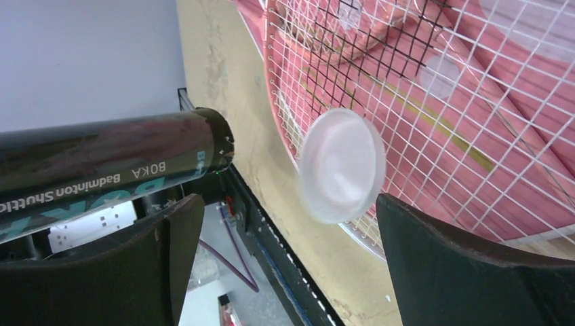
Q: the camera and the surface at 38,182 more than 100 millimetres apart?
A. Yes
B. No
A: A
Q: the camera and the surface at 533,155 more than 160 millimetres apart?
A. Yes
B. No
A: B
Q: the camera and the surface at 533,243 more than 200 millimetres apart?
A. Yes
B. No
A: B
Q: the camera and the surface at 186,86 more than 440 millimetres apart?
A. Yes
B. No
A: A
Q: the camera and the surface at 275,117 more than 640 millimetres apart?
A. Yes
B. No
A: B
